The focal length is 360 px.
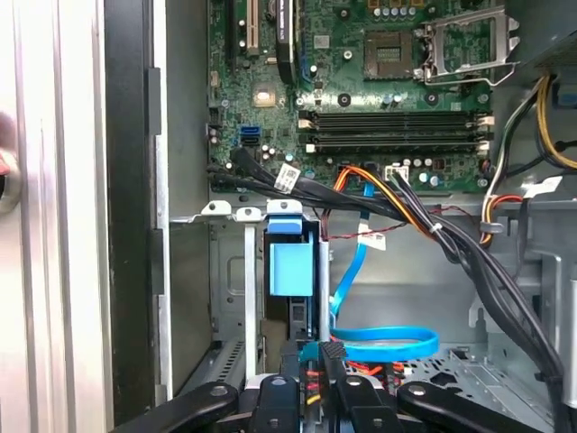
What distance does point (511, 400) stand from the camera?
9.66 inches

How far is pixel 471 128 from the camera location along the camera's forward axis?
11.63 inches

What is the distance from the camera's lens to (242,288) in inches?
13.27

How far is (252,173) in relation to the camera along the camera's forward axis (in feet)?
0.860

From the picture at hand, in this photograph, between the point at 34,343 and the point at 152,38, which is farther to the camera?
the point at 34,343

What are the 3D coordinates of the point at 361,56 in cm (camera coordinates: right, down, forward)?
(6.6, -14.3, 30.9)

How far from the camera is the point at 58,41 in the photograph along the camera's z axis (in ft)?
1.136

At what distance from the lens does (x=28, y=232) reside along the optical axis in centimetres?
35.4

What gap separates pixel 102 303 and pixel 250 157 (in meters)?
0.221

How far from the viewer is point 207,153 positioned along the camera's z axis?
1.033ft

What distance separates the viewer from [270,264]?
0.592 ft

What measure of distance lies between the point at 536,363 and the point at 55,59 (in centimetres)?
46.4

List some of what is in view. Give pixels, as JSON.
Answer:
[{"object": "looped blue data cable", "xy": [387, 345]}]

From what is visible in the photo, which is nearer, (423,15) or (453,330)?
(423,15)

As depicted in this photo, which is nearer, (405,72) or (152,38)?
(152,38)

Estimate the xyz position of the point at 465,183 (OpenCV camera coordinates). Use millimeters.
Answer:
(155, -32, 308)

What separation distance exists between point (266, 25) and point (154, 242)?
234 millimetres

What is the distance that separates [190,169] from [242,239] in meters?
0.096
